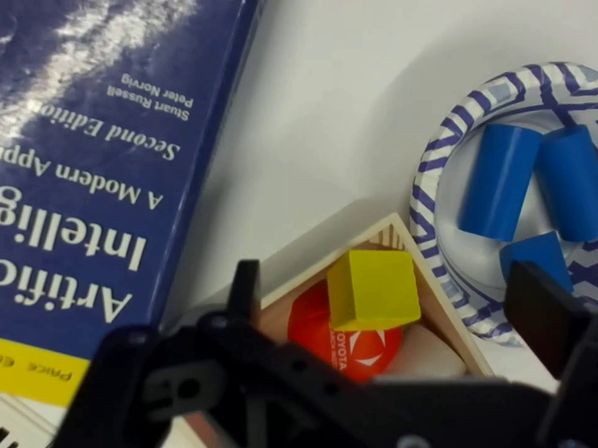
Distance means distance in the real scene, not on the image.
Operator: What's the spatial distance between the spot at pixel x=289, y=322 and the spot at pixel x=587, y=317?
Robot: around 6.3 in
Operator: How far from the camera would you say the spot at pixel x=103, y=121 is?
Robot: around 7.9 in
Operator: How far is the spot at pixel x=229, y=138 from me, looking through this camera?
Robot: around 10.2 in
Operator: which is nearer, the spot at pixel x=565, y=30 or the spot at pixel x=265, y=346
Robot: the spot at pixel x=265, y=346
